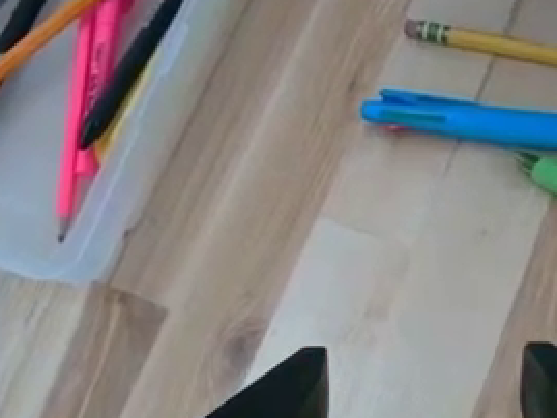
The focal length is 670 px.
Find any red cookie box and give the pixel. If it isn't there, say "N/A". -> N/A
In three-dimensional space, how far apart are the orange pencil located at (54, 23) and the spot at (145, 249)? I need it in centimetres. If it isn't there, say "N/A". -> It comes to 11.9 centimetres.
